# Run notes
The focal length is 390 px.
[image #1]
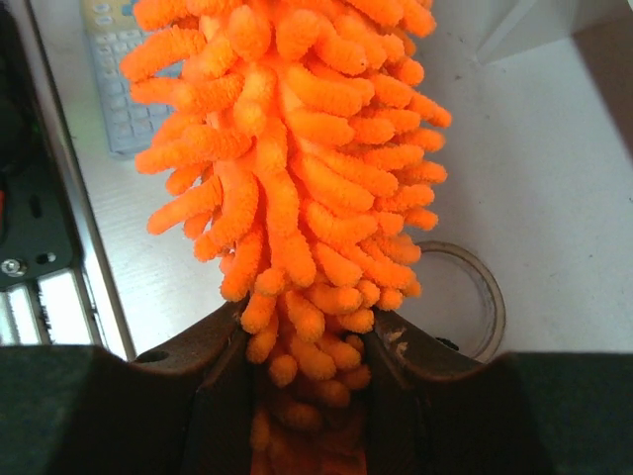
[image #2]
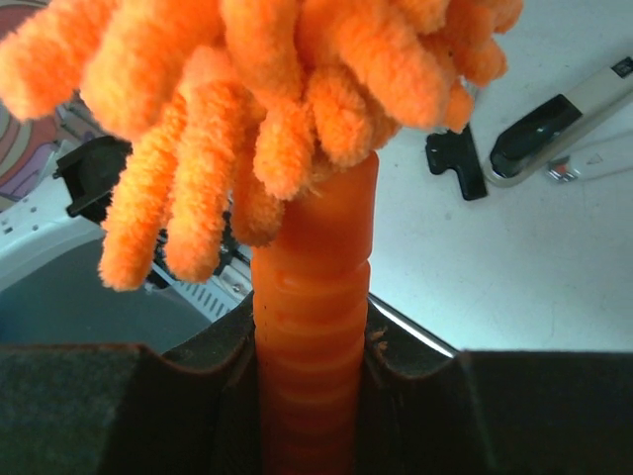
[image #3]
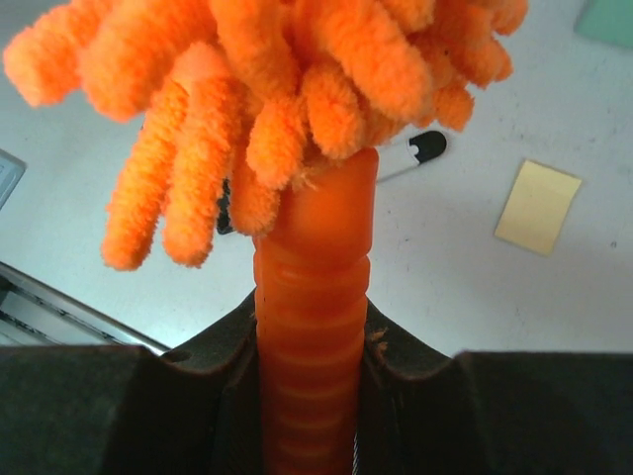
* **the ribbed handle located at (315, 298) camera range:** 7.9 cm
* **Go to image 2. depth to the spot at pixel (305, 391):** 8.2 cm
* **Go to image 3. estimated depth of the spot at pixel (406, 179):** 38.4 cm
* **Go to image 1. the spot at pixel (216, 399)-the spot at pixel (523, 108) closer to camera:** the spot at pixel (216, 399)
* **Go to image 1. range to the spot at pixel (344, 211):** 9.6 cm
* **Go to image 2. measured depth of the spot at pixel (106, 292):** 53.9 cm
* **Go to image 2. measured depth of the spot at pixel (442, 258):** 36.7 cm
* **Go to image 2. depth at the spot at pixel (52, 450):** 3.1 cm
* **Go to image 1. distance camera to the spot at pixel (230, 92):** 9.0 cm
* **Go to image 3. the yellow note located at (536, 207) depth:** 36.0 cm
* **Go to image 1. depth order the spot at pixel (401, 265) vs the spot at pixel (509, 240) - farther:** the spot at pixel (509, 240)
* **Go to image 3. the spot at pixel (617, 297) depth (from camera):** 34.0 cm
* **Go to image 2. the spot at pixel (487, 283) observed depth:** 34.9 cm
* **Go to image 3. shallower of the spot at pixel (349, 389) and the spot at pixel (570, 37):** the spot at pixel (349, 389)
